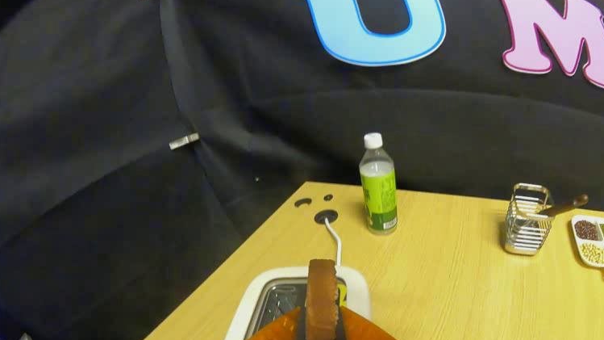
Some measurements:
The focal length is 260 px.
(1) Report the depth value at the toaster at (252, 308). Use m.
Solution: 0.206
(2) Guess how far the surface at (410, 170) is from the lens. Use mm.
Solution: 601
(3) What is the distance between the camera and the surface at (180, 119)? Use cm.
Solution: 77.1
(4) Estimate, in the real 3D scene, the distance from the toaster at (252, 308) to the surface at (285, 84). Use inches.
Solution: 23.2
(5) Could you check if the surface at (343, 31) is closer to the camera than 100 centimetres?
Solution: yes
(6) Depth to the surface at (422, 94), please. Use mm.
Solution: 499
